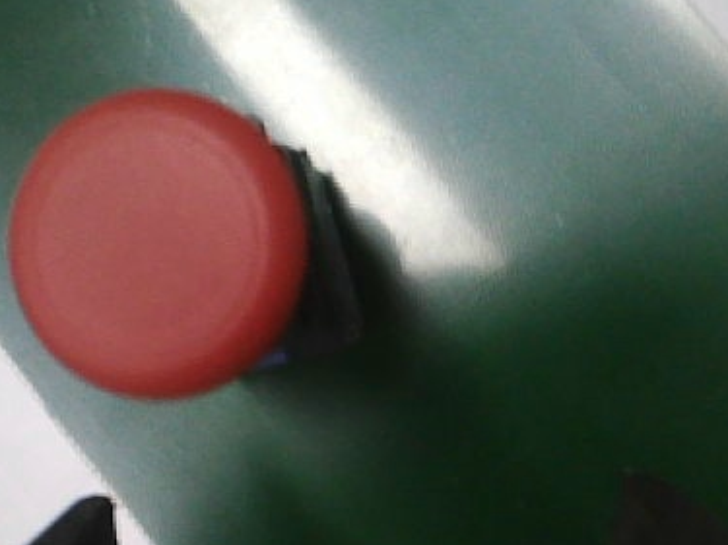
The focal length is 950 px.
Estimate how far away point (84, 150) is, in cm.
10.8
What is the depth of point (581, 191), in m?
0.185
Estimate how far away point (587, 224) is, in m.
0.185
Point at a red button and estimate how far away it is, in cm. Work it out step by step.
Position in the image: (160, 249)
Opposite edges: (158, 90), (158, 396)
Size in the image = 396 - 90 = 306 px
Actual size ≈ 3.5 cm
Depth = focal length · actual size / size in the image = 950 · 3.5 / 306 = 10.9 cm
